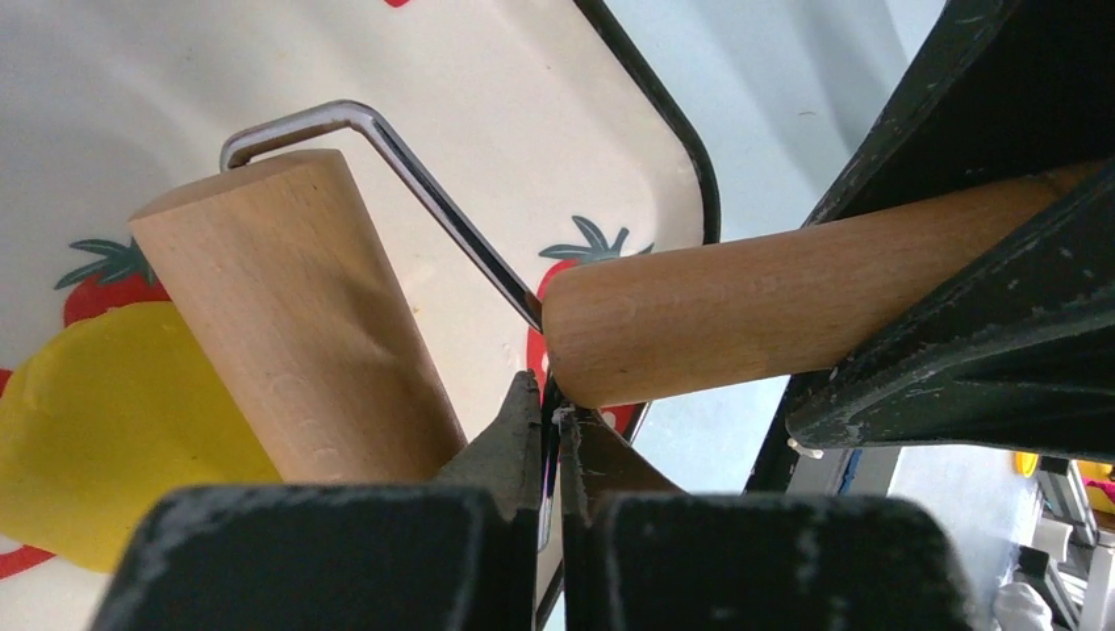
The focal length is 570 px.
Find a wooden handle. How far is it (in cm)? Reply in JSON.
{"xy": [257, 237], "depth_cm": 9.5}
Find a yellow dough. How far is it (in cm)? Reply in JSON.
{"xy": [125, 427], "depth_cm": 11.8}
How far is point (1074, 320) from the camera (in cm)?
6.2
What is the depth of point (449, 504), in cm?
3.4
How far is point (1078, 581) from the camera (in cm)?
65.2
